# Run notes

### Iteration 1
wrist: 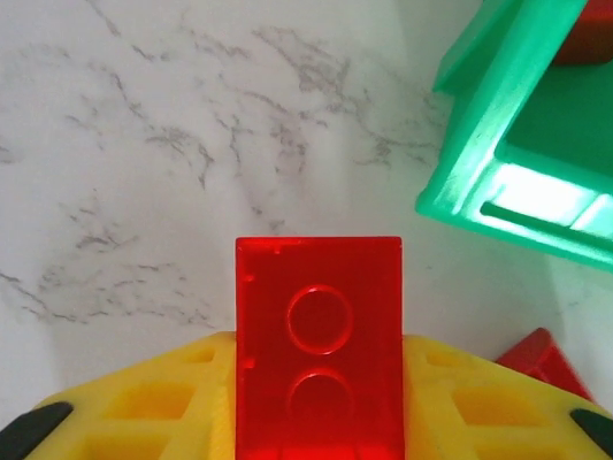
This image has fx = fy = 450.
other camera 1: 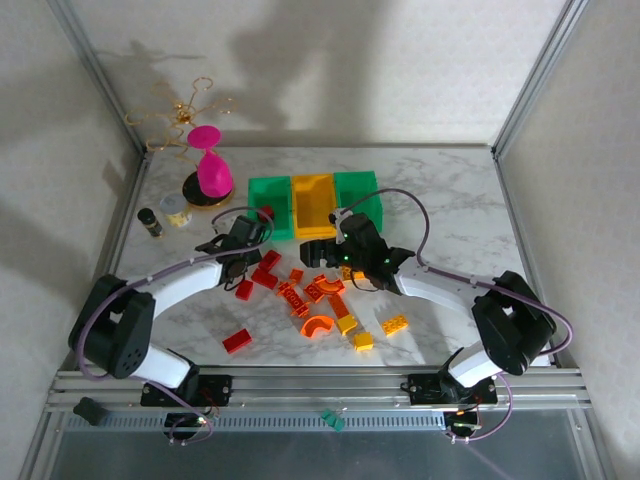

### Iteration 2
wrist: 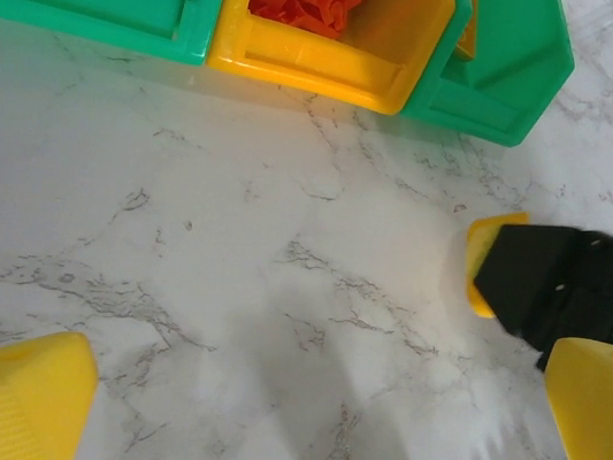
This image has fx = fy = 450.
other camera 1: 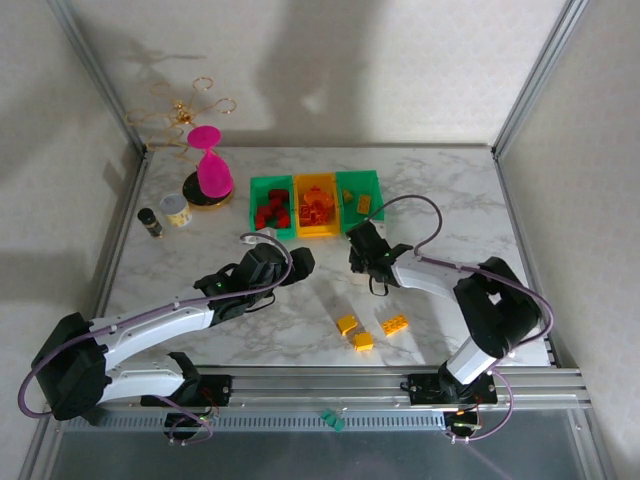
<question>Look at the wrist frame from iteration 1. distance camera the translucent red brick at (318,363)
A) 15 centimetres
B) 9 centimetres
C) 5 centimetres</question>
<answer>B</answer>
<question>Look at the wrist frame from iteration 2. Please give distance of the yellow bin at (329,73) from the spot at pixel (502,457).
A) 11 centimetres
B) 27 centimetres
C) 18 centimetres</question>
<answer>B</answer>
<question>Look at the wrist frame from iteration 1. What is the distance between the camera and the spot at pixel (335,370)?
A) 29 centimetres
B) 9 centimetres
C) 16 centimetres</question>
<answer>B</answer>
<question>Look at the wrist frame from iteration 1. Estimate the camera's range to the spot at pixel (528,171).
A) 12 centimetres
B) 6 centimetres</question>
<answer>A</answer>
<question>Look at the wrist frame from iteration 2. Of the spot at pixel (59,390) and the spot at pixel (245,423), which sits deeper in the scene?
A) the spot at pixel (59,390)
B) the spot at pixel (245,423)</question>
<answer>B</answer>
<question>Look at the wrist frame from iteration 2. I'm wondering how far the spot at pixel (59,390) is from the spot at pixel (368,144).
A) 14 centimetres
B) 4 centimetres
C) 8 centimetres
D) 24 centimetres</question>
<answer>D</answer>
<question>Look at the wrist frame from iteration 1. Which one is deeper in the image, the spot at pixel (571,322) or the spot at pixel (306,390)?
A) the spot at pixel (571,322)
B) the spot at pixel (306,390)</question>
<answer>A</answer>
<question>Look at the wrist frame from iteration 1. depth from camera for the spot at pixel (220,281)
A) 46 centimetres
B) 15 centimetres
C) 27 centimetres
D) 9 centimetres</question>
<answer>B</answer>
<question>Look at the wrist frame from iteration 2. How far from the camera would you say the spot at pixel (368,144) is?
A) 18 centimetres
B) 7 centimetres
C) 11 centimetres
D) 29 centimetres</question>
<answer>D</answer>
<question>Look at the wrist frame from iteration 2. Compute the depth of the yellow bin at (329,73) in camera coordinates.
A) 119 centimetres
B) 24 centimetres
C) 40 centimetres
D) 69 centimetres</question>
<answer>B</answer>
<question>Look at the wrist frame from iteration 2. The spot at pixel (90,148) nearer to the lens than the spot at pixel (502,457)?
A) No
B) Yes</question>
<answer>B</answer>
